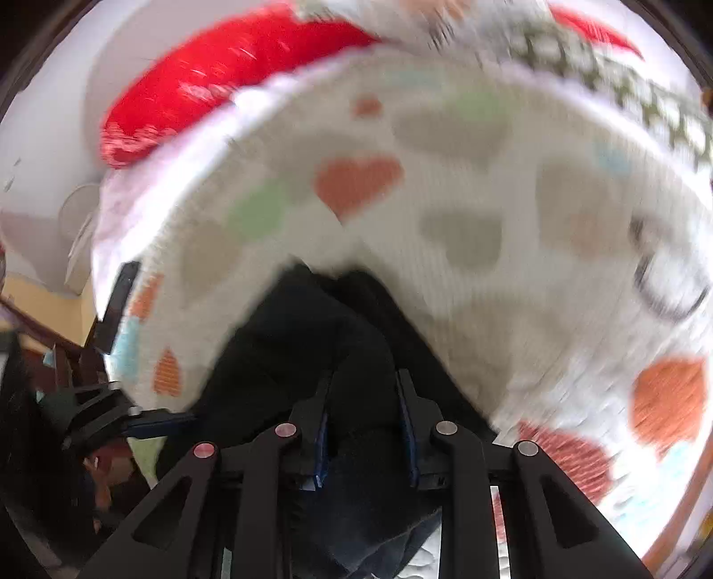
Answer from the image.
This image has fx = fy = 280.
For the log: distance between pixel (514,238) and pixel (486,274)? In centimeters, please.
Close to 4.1 cm.
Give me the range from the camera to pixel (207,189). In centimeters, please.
Roughly 33.2 cm.
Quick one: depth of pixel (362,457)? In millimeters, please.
107 mm or so.
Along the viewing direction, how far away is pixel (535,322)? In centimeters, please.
15.7 cm, roughly.
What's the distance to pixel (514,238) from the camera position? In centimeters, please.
Around 18.2 cm.
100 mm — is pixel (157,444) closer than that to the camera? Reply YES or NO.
NO
